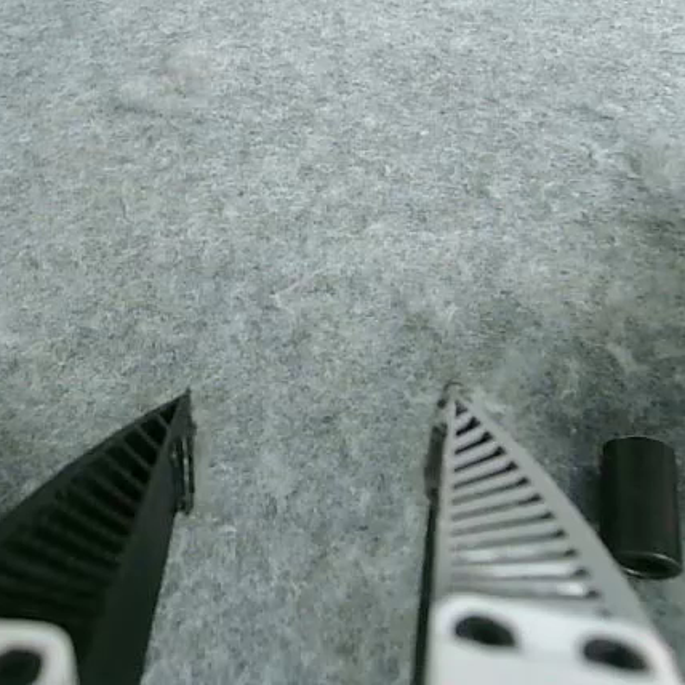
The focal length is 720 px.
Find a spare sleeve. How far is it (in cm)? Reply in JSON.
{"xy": [640, 504], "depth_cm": 18.2}
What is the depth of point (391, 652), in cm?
17.4
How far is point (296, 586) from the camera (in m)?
0.183
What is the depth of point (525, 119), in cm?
28.9
